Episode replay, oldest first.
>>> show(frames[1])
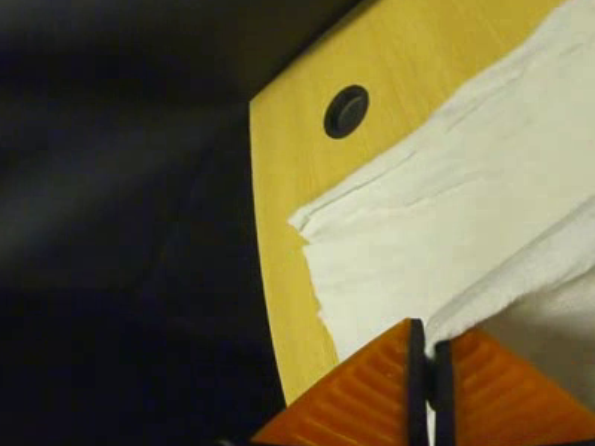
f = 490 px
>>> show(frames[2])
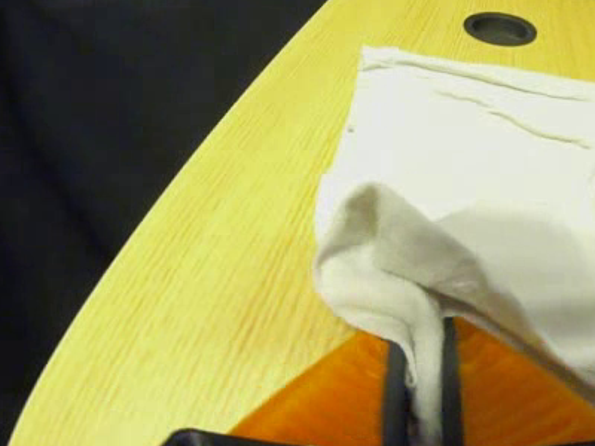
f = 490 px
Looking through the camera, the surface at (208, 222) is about twenty-one centimetres away.
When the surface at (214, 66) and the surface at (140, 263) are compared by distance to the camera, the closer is the surface at (140, 263).
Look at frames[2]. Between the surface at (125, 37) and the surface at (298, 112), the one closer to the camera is the surface at (298, 112).
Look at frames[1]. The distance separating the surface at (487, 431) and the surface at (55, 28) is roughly forty-three centimetres.
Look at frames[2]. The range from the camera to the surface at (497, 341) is thirteen centimetres.
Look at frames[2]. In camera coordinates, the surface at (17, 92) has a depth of forty-four centimetres.
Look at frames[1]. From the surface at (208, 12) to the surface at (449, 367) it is thirty-five centimetres.
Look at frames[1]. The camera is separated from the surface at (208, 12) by thirty-five centimetres.
